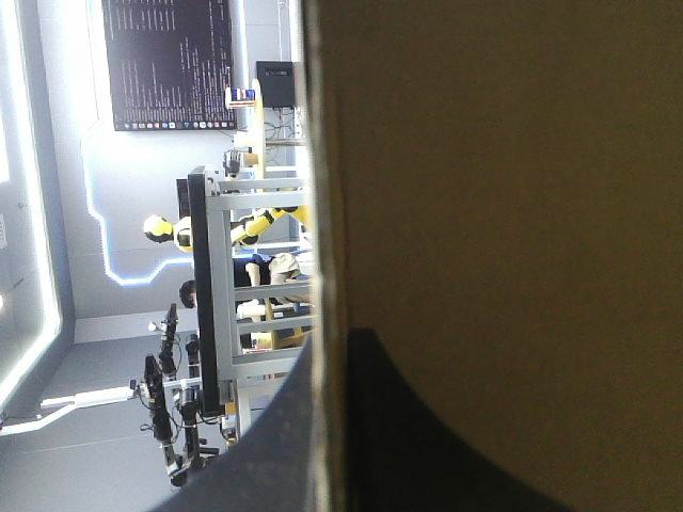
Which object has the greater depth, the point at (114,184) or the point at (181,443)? The point at (114,184).
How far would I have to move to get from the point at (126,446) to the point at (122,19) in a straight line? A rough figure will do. 12 feet.
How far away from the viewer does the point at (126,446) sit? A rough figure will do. 12 feet.
